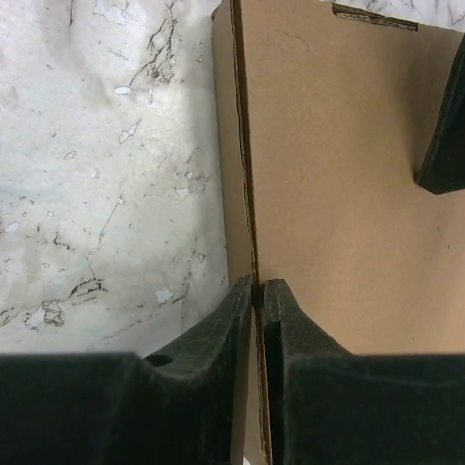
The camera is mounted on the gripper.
### How far would the fingers have to move in a straight line to touch the box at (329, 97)? Use m. Number only.
0.080

